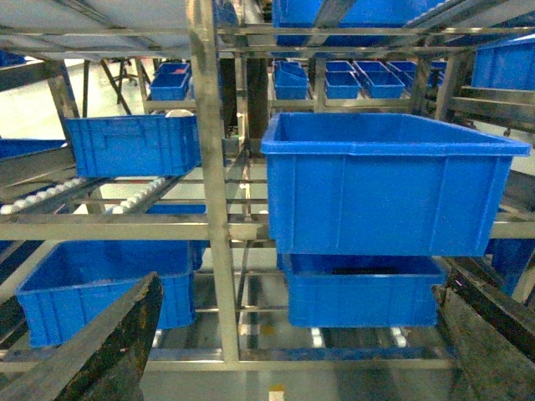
* **the blue bin @ (363, 183) distance to camera (millimetres):** 461
* **the blue bin @ (363, 183) sideways distance from gripper (millimetres):** right by 113
